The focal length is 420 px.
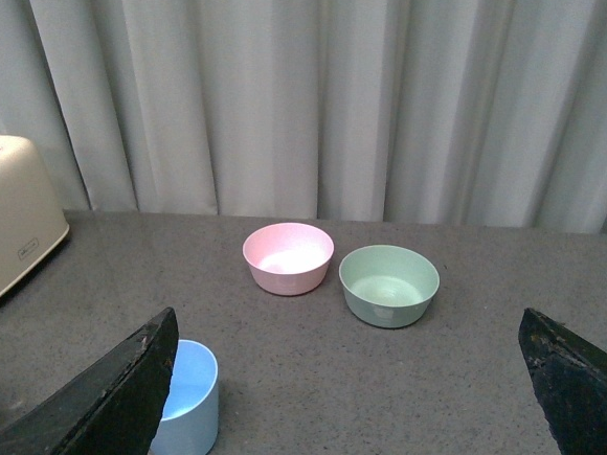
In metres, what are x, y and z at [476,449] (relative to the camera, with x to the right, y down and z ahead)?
(0.150, 0.193, 0.358)

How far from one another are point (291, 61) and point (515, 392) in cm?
48.3

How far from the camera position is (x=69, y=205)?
73.2cm

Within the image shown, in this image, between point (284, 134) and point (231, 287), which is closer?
point (231, 287)

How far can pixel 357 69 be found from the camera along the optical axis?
587mm

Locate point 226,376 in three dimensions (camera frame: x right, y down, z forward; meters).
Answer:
(-0.079, 0.153, 0.429)

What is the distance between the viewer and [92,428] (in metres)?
0.07

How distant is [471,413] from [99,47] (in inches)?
25.71

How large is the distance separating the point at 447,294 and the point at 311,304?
0.579 ft

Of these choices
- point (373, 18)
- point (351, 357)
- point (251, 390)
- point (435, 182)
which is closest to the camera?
point (251, 390)

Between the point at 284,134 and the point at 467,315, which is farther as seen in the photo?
the point at 284,134

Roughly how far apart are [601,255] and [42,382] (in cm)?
74.1

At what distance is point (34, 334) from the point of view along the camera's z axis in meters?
0.48

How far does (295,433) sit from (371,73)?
464mm

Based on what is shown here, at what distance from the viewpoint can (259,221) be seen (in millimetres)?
700

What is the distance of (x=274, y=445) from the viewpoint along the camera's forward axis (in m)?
0.36

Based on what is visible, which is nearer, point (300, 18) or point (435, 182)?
point (300, 18)

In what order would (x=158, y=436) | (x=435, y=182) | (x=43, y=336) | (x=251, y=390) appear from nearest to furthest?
(x=158, y=436), (x=251, y=390), (x=43, y=336), (x=435, y=182)

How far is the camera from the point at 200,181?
2.262ft

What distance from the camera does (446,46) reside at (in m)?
0.58

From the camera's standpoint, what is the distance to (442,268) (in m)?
0.59

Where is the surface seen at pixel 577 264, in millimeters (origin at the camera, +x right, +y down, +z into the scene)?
(393, 53, 591)

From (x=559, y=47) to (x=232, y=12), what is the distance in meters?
0.44
